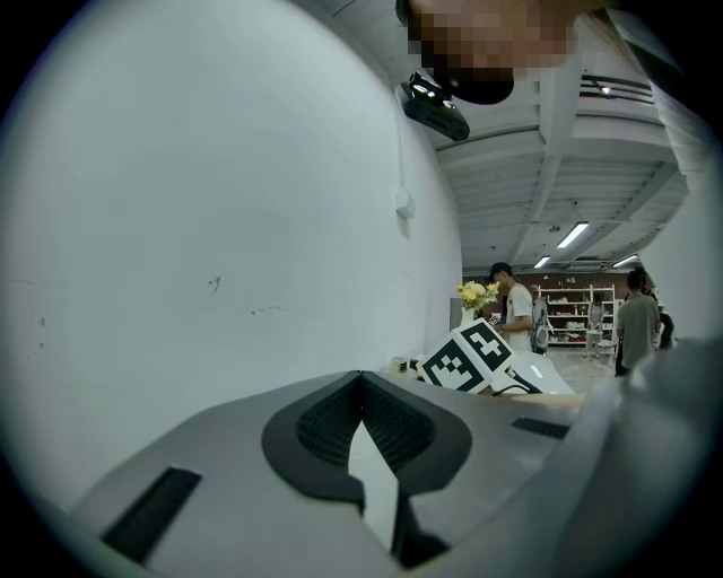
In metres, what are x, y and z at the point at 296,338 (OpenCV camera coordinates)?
(-0.110, 0.088, 0.281)

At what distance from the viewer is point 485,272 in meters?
4.716

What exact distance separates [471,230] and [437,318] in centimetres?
253.0

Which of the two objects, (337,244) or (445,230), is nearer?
(337,244)

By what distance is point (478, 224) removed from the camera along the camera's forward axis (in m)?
2.523

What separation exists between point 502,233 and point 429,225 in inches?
127.99

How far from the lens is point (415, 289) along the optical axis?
696 millimetres

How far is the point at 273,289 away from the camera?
0.832 feet

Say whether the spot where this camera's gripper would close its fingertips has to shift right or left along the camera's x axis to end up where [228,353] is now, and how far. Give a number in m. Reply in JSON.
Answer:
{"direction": "left", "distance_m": 0.190}

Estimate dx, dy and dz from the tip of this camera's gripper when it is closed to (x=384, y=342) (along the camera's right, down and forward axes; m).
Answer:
(0.067, 0.113, 0.392)

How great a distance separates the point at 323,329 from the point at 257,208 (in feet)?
0.802

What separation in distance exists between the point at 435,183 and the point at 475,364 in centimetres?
142.5

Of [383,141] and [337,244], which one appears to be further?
[383,141]

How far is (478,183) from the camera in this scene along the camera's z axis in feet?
5.811

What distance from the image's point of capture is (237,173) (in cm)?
19.7

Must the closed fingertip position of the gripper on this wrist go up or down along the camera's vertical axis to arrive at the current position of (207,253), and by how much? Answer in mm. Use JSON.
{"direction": "up", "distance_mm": 98}

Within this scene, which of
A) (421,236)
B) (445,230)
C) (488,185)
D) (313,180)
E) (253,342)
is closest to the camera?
(253,342)

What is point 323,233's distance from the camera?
33.2 cm

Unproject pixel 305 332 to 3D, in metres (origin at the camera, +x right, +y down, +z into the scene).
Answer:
(-0.098, 0.081, 0.296)

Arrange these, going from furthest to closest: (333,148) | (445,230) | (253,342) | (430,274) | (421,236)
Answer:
1. (445,230)
2. (430,274)
3. (421,236)
4. (333,148)
5. (253,342)

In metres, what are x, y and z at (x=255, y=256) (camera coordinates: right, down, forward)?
(-0.155, -0.046, 0.230)

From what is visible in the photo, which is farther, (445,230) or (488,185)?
(488,185)

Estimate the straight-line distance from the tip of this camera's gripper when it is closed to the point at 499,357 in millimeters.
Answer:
142

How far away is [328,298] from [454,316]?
1.326 metres

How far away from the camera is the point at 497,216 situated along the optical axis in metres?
2.342

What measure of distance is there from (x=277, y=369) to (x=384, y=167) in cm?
66.5

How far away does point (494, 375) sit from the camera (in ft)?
0.406
